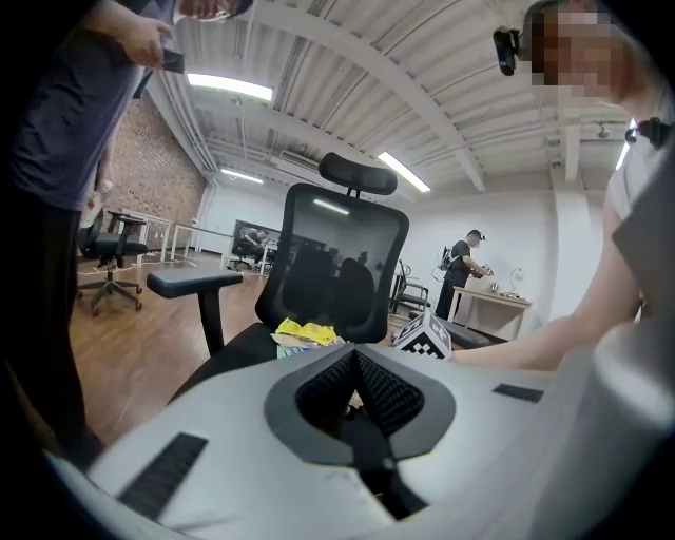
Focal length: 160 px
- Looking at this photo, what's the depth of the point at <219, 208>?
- approximately 3.48m
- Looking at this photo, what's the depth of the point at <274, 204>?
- approximately 4.19m
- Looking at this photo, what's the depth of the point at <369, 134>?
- approximately 2.26m
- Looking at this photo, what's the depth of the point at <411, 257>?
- approximately 3.53m
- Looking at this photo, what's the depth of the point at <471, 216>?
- approximately 2.58m
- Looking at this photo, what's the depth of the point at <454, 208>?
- approximately 2.89m
